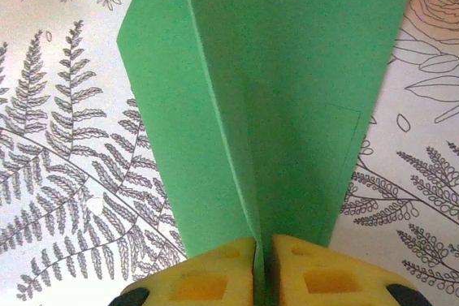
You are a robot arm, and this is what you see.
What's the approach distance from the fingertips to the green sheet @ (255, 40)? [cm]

3.8

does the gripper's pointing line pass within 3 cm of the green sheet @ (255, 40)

No

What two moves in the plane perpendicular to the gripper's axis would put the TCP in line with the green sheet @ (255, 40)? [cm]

left 0.3 / up 5.5

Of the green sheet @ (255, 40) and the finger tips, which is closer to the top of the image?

The green sheet @ (255, 40)

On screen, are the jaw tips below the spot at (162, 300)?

No

